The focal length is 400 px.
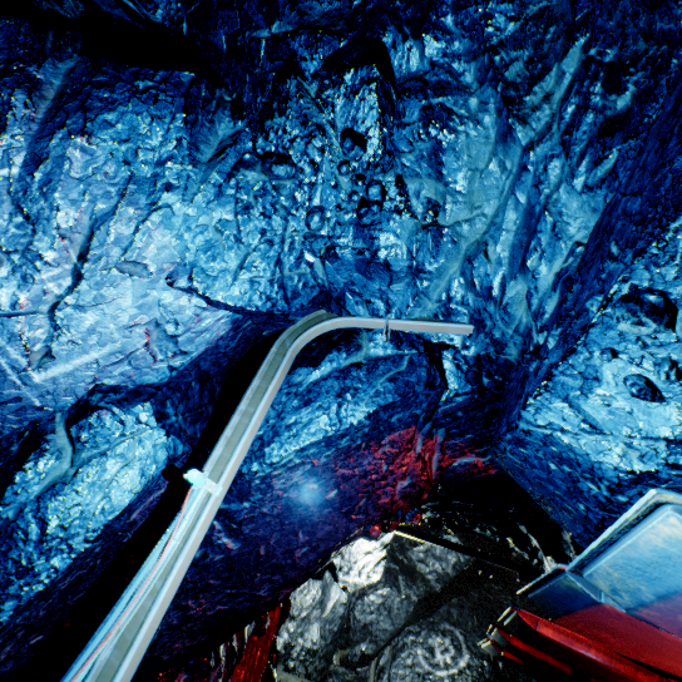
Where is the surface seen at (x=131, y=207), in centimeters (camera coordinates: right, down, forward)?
(-140, -90, 268)

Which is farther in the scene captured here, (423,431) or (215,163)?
(423,431)

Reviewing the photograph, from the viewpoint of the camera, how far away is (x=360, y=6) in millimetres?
2404

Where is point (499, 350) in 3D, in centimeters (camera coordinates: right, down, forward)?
(139, 7, 347)

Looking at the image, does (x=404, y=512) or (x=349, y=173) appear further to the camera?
(x=404, y=512)

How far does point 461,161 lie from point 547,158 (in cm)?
56

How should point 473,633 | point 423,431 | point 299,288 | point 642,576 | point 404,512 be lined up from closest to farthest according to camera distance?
point 642,576 < point 299,288 < point 423,431 < point 404,512 < point 473,633

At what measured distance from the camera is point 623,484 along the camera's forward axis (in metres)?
2.18

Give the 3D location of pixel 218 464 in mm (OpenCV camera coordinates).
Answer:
(-901, 906, 3060)

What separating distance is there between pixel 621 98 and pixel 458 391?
8.34 ft

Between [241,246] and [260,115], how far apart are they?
0.95m

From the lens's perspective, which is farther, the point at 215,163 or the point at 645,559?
the point at 215,163

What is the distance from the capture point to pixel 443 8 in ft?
7.54

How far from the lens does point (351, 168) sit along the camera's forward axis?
9.62 feet

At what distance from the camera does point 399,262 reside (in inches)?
130

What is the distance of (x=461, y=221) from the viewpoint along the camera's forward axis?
298 centimetres

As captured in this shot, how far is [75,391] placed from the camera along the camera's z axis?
297cm

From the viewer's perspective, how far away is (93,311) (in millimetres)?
2830

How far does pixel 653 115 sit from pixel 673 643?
172 inches

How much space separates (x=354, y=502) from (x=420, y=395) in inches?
49.0

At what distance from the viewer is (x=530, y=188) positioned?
2549 mm

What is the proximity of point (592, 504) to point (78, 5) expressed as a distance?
14.4ft

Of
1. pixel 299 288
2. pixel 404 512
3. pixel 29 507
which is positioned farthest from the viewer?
pixel 404 512
